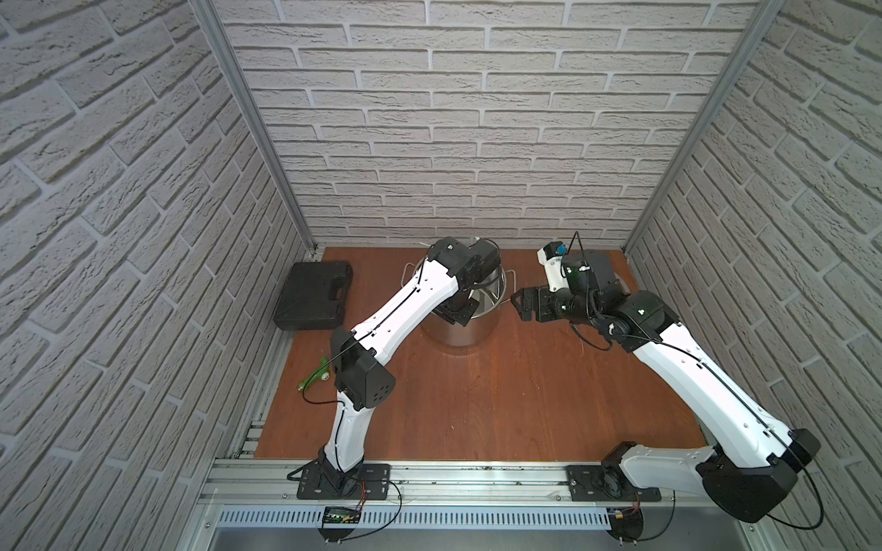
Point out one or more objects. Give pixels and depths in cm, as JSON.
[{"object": "black plastic tool case", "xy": [313, 297], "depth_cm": 101.2}, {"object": "left controller board with display", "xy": [331, 514], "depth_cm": 73.5}, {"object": "white vented cable duct", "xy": [226, 518], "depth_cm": 71.1}, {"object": "right controller board", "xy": [627, 523], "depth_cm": 71.1}, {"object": "aluminium front rail", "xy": [414, 484], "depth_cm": 77.0}]
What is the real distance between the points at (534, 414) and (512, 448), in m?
0.10
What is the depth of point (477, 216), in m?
1.17
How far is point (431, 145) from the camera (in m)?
0.97
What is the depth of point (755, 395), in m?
0.74
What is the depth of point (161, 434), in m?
0.63
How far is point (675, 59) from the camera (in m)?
0.80
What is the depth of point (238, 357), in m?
0.85
